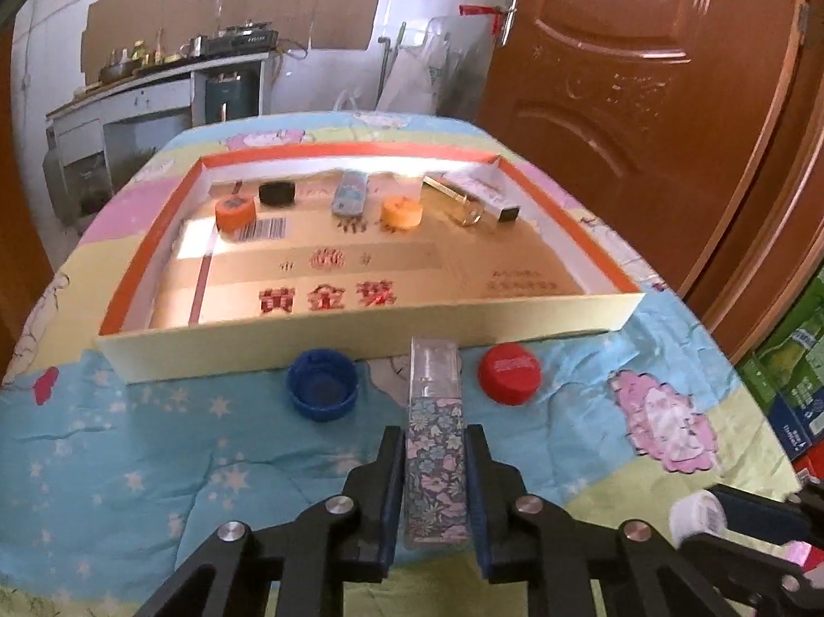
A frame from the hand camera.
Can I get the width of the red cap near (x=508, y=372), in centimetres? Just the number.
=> 2.9
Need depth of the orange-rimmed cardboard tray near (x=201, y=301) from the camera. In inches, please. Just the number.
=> 6.5
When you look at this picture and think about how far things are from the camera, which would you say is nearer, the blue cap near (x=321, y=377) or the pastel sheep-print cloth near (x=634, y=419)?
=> blue cap
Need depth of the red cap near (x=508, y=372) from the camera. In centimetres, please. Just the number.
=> 16.1
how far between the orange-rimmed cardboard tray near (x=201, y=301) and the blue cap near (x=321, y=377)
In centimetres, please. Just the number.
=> 9.1
